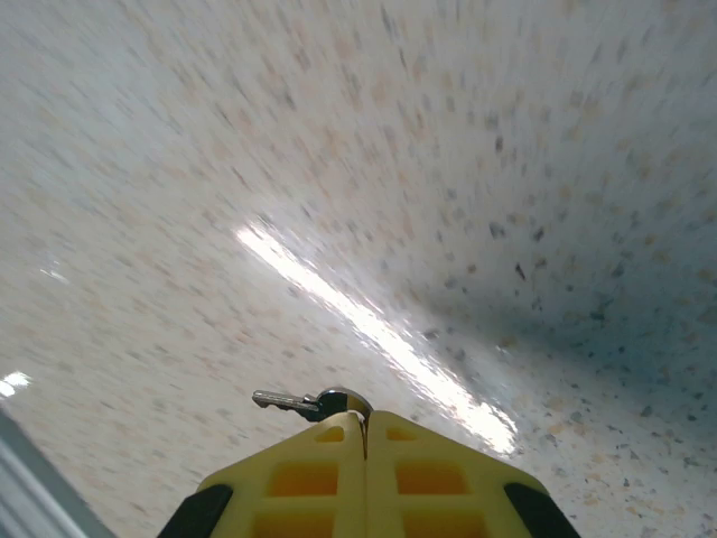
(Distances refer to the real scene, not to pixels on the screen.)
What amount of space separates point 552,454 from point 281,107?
12.4 centimetres

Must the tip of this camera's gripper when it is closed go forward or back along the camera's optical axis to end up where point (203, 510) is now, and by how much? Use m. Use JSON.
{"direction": "back", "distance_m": 0.035}

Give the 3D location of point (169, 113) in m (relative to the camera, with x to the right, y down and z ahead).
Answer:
(-0.064, -0.054, 0.146)

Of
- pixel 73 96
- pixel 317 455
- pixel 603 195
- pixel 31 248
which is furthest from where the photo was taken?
pixel 31 248

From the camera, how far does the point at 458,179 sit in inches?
4.44

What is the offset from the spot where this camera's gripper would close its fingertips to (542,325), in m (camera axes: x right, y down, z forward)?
(0.045, -0.021, 0.019)

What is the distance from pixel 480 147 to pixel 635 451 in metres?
0.086

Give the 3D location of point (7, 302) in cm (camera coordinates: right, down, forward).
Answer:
(-17.0, 1.4, 21.0)

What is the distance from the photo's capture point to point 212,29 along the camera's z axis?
13.3 centimetres

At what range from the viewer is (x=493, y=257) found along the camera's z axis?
0.371 feet

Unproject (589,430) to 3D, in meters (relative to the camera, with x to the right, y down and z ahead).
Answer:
(0.059, 0.041, 0.112)

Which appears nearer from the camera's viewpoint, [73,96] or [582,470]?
[582,470]

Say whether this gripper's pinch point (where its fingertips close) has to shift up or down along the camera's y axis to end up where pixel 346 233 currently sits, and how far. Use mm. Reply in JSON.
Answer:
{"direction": "up", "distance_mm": 46}

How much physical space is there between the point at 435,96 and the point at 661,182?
5.5 centimetres

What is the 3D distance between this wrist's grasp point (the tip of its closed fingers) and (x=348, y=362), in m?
0.046

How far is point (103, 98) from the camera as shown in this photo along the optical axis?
0.514 ft

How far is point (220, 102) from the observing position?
0.137 m

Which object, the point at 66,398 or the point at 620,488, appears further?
the point at 66,398

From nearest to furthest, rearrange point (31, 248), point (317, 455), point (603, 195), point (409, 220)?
point (317, 455) → point (603, 195) → point (409, 220) → point (31, 248)

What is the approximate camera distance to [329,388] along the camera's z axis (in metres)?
0.143

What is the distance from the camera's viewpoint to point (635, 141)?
95 mm

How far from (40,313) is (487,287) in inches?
7.88

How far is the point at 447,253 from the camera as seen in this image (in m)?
0.118

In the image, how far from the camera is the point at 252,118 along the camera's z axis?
0.134 meters

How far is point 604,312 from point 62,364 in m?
0.222

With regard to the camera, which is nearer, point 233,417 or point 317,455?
point 317,455

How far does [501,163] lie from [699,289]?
0.171ft
